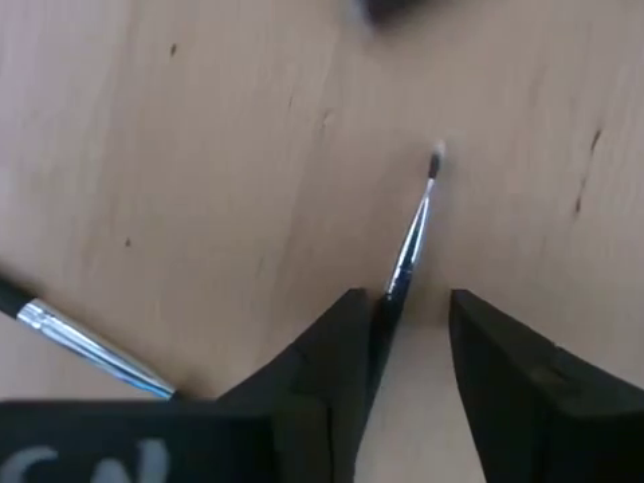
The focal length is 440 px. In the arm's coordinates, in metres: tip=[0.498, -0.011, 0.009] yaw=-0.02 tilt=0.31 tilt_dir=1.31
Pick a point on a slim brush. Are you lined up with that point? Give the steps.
Slim brush: pixel (407, 255)
Where the gripper would land: (403, 314)
Offset right in the image ~ 0.000 m
Offset up in the image ~ 0.015 m
Image right, in the arm's axes = (cos(yaw), sin(yaw)) = (cos(-0.02), sin(-0.02)) = (1.000, -0.020)
Image up, in the arm's axes = (-sin(yaw), cos(yaw)) = (0.020, 1.000)
Move = offset right * image right + offset up * image up = 0.000 * (1.000, -0.020) + 0.015 * (0.020, 1.000) = (0.000, 0.015) m
Target = tip + move = (0.498, -0.011) + (0.000, 0.015) = (0.498, 0.004) m
Distance to move = sqrt(0.000**2 + 0.015**2) = 0.015 m
Lined up (within 0.02 m)? 0.015 < 0.02, so yes
